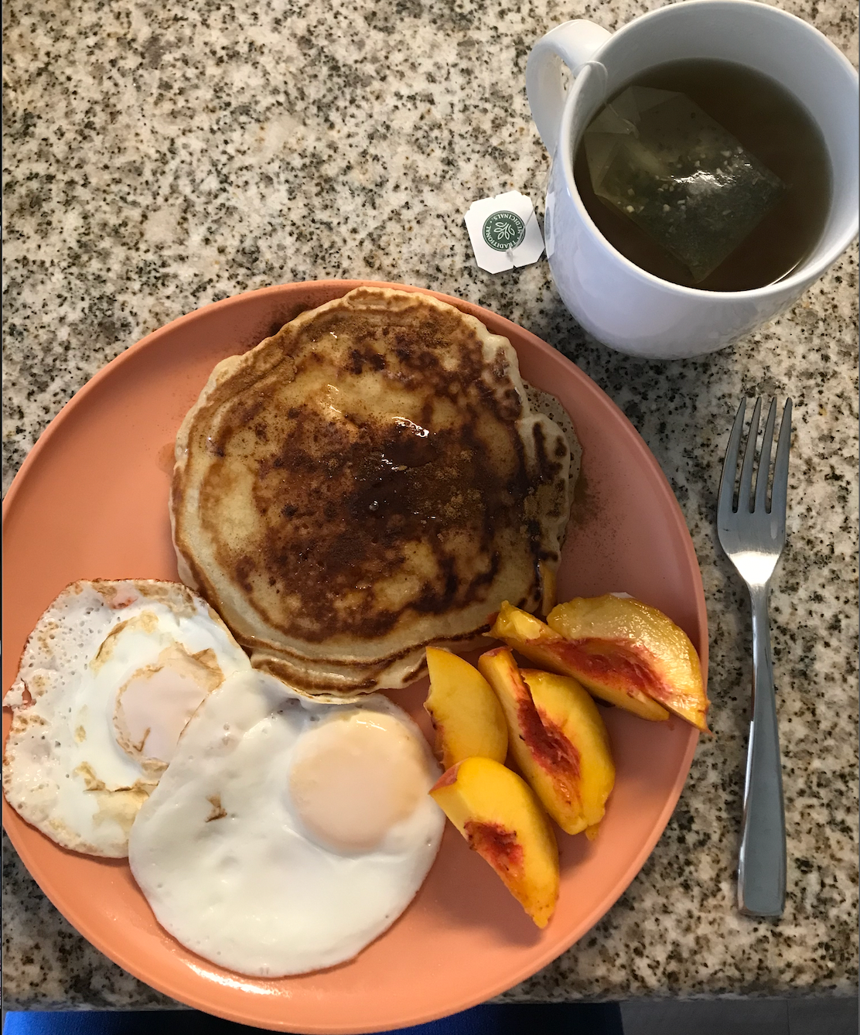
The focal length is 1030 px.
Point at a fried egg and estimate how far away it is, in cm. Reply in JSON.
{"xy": [287, 827], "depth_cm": 37.1}
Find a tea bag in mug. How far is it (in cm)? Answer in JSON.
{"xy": [679, 175], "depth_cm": 30.9}
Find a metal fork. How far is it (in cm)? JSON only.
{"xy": [755, 568], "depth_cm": 38.1}
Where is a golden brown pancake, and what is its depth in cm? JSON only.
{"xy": [366, 490], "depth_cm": 36.6}
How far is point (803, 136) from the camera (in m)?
0.309
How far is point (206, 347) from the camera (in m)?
0.376
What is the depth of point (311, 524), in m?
0.366
